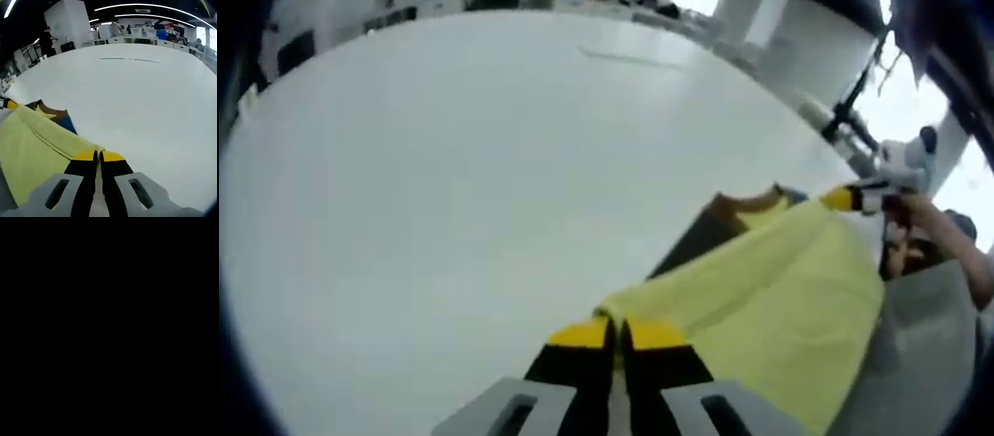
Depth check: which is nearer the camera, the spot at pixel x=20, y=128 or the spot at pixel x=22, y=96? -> The spot at pixel x=20, y=128
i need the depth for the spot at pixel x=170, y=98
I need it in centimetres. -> About 17.7 cm
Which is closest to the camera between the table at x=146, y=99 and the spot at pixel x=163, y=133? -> The spot at pixel x=163, y=133
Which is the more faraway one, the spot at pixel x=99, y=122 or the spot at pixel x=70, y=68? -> The spot at pixel x=70, y=68
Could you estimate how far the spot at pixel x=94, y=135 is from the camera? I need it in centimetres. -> About 14.2 cm
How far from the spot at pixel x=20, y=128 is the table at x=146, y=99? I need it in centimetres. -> About 30.2 cm
